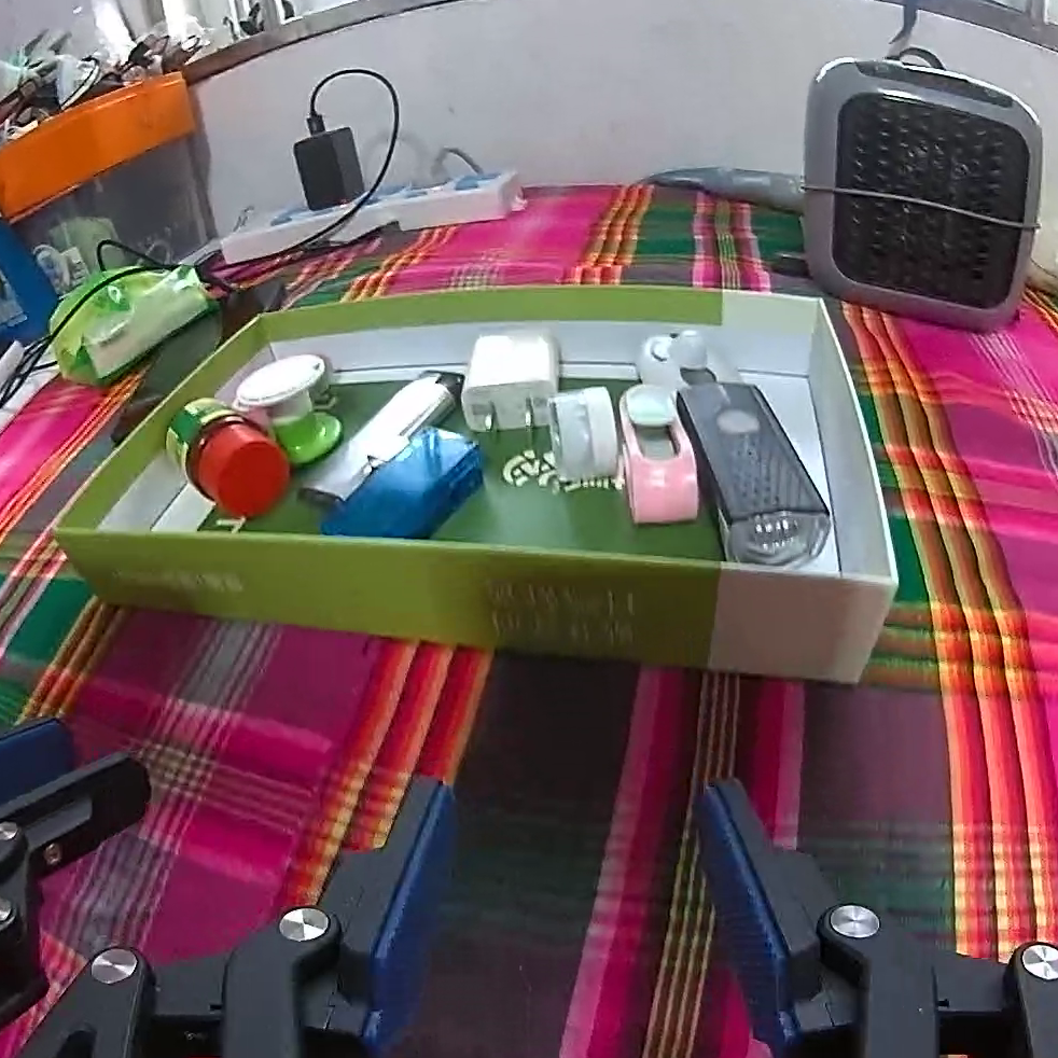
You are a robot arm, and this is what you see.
Question: With the gripper opened to 1 cm, will the white charger at (513, 371) fit between the fingers?
A: No
B: Yes
Answer: A

Question: The white charger at (513, 371) is how far from the camera?
A: 21.2 cm
B: 39.1 cm
Answer: A

Question: How far into the scene is the grey fan heater at (920, 161), counting from the camera?
A: 3.1 cm
B: 5.9 cm
C: 21.0 cm
D: 11.1 cm
Answer: C

